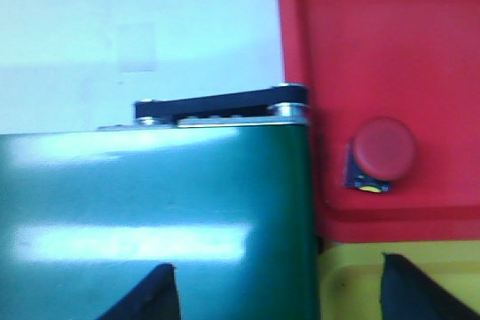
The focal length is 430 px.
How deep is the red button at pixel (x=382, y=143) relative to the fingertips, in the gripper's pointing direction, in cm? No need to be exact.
15 cm
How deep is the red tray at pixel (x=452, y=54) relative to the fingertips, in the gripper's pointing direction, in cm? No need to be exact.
26 cm
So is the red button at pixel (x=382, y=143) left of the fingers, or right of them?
Right
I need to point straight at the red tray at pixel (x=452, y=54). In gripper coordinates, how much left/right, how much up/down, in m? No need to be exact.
0.14 m to the right / 0.04 m up
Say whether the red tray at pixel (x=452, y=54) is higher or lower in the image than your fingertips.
Higher
